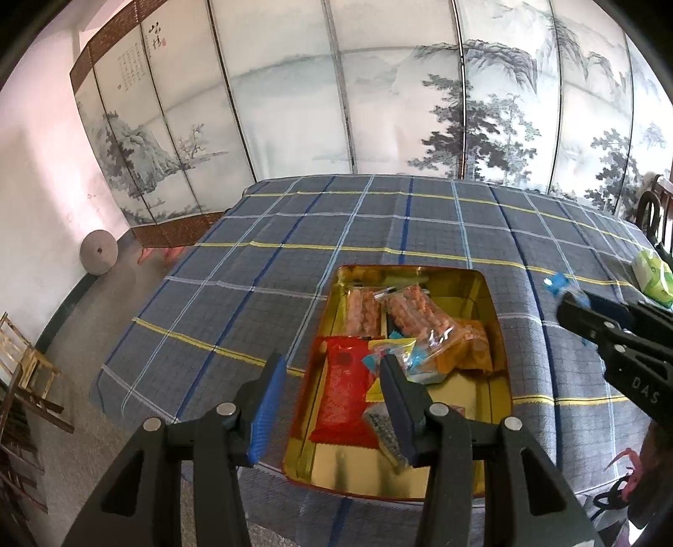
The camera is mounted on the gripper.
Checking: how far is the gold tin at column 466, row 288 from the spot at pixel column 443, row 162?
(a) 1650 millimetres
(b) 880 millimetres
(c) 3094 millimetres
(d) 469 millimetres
b
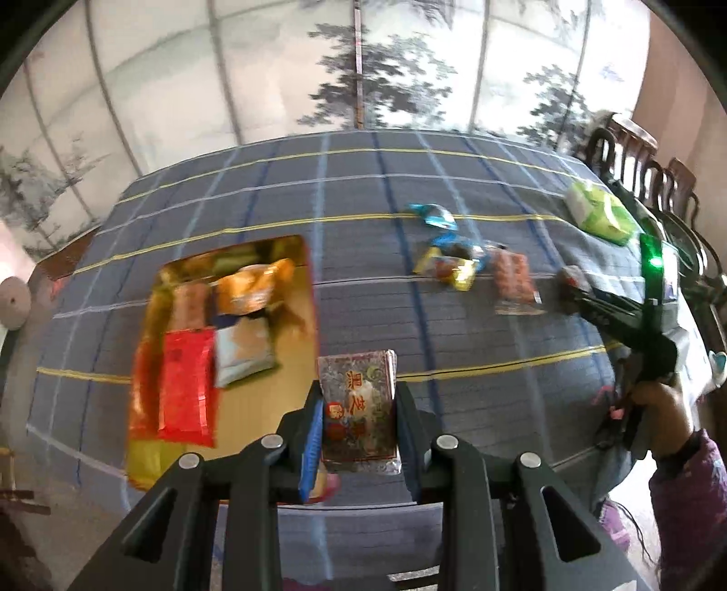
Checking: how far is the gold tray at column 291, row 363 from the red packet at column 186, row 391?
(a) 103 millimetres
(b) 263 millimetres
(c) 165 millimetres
a
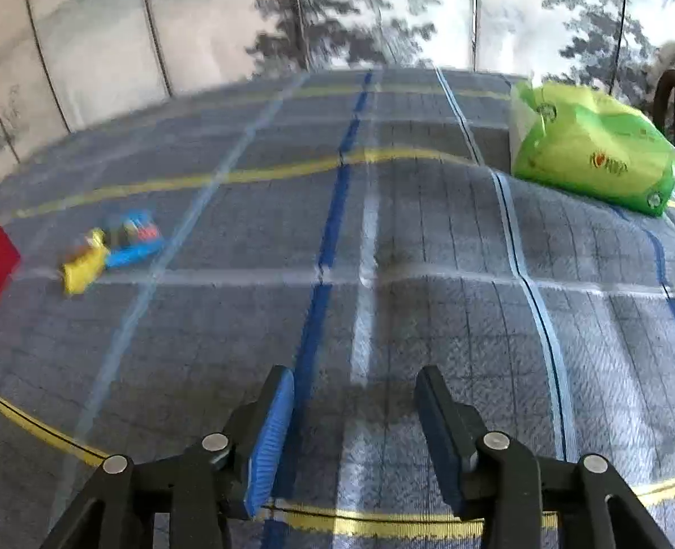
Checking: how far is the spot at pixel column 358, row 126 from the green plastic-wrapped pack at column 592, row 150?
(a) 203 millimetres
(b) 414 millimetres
a
